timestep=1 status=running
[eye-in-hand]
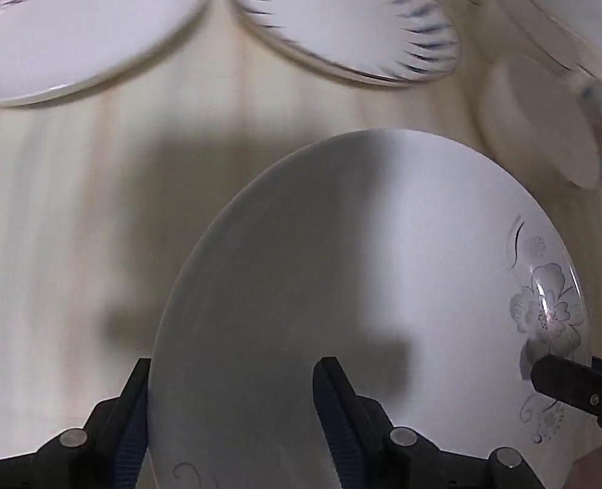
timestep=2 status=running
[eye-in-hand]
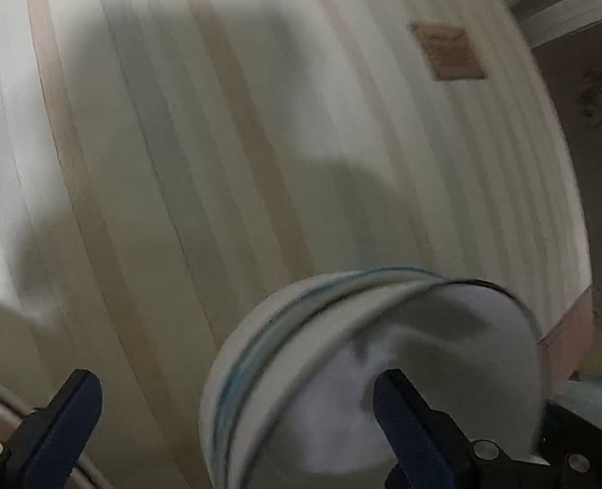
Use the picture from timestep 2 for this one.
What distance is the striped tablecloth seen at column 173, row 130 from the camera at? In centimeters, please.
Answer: 17.6 cm
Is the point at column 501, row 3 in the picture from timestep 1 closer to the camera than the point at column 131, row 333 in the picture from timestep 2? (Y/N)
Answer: N
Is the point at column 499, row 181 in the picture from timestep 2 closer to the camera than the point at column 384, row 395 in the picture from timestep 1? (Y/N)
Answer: N
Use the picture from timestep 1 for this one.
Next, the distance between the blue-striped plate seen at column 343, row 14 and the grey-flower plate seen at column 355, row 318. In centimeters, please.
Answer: 25.0 cm
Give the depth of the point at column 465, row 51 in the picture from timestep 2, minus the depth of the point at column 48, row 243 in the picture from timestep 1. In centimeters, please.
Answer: 12.4 cm
